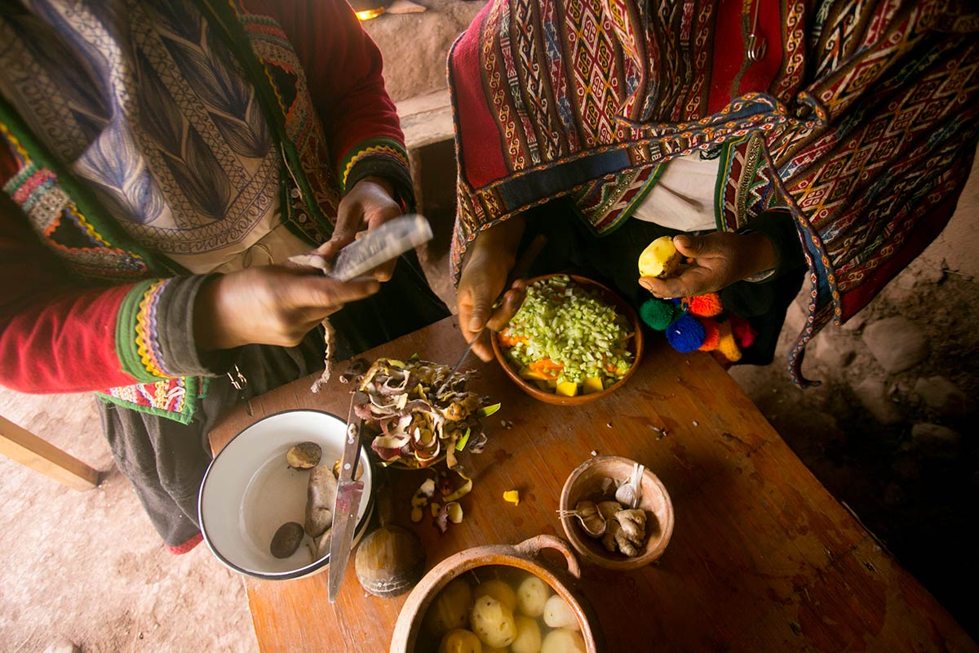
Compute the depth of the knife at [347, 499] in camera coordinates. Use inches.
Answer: 25.7 inches
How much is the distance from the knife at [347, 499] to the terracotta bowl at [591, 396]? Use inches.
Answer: 13.3 inches
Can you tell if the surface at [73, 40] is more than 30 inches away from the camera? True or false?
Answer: false
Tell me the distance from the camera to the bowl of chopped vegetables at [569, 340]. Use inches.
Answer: 30.7 inches
